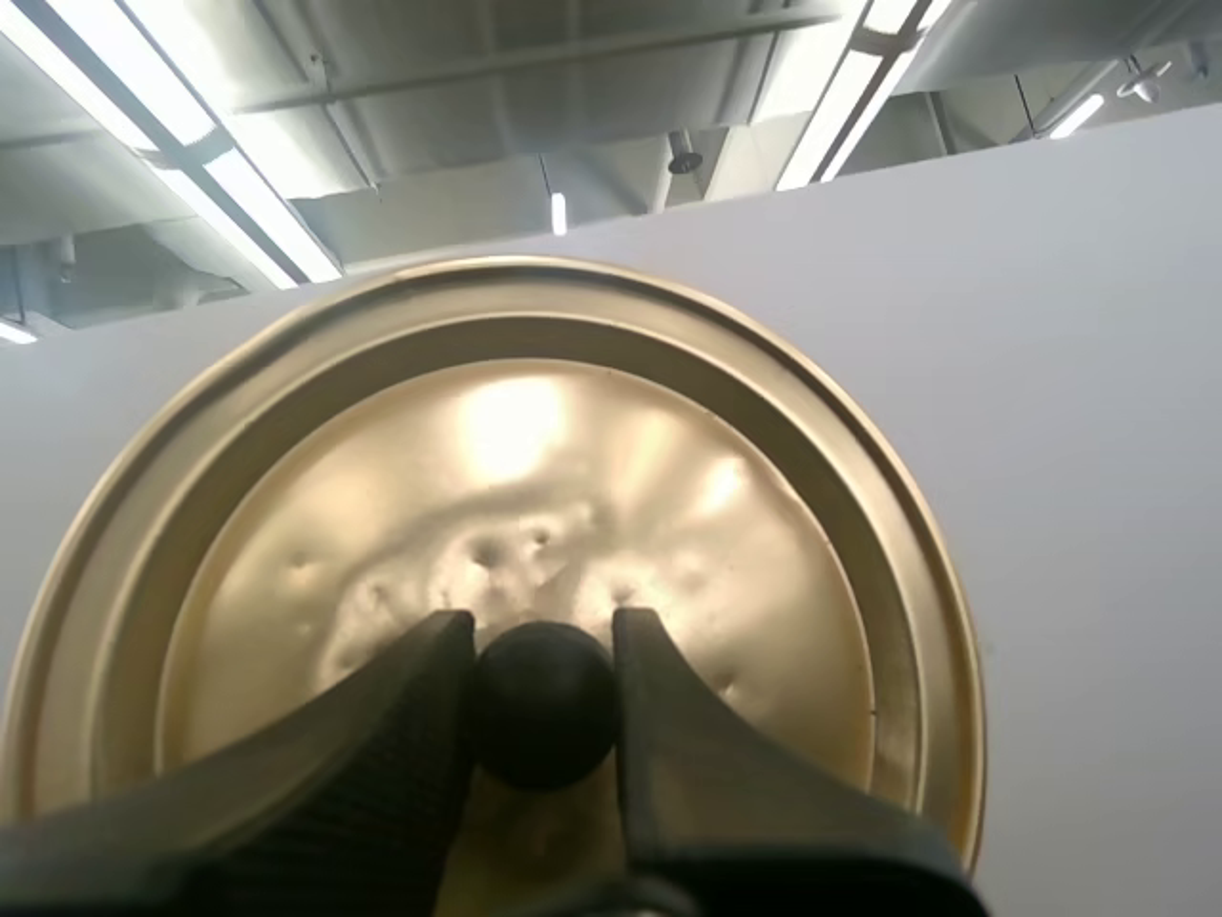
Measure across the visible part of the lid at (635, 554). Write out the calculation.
Actual size ≈ 15.9 cm
Edge pixels: (75, 526), (952, 570)
Size in pixels = √((952 − 75)² + (570 − 526)²) = 878 px
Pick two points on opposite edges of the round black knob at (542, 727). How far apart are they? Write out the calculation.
Actual size ≈ 2.6 cm
Edge pixels: (542, 623), (542, 789)
Size in pixels = 789 − 623 = 166 px
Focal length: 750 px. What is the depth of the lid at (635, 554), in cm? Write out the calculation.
Distance = focal length × actual size ÷ size in pixels = 750 × 15.9 ÷ 878 = 13.6 cm
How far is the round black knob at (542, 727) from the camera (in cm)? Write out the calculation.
Distance = focal length × actual size ÷ size in pixels = 750 × 2.6 ÷ 166 = 11.7 cm
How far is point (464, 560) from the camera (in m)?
0.14
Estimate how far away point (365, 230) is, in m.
2.79
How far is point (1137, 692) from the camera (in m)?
0.32
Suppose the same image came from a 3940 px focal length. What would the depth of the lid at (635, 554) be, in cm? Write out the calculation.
Distance = focal length × actual size ÷ size in pixels = 3940 × 15.9 ÷ 878 = 71.4 cm
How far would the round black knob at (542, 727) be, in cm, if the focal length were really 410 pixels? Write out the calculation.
Distance = focal length × actual size ÷ size in pixels = 410 × 2.6 ÷ 166 = 6.4 cm
